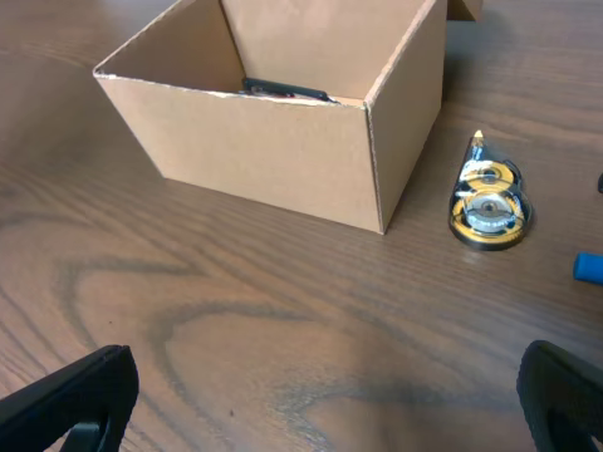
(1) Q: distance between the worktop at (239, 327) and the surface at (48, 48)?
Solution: 55.0 centimetres
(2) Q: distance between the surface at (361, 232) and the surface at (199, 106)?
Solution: 12.5 centimetres
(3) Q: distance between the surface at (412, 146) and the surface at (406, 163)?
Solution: 1.3 centimetres
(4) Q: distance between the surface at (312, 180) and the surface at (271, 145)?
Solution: 3.2 centimetres
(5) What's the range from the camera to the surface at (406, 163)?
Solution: 26.5 centimetres
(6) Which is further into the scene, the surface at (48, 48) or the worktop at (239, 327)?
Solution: the surface at (48, 48)
